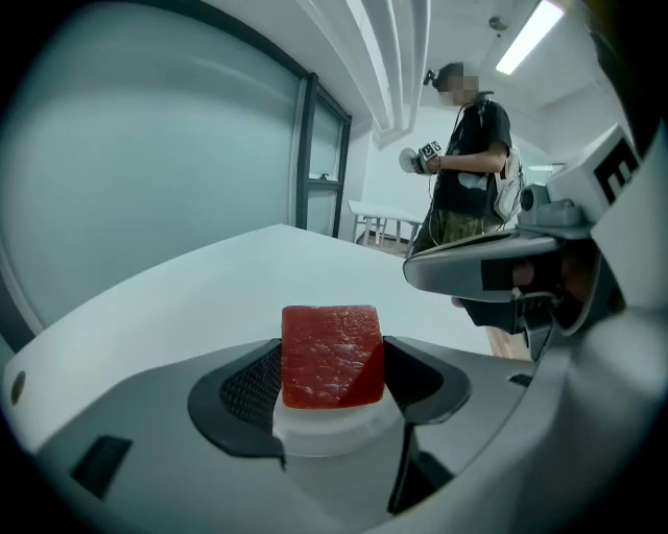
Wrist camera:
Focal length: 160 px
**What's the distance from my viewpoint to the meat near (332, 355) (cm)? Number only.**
7.9

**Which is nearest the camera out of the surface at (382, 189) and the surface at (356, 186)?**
surface at (356, 186)

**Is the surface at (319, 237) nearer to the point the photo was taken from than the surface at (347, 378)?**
no

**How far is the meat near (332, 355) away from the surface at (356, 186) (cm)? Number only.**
210.7

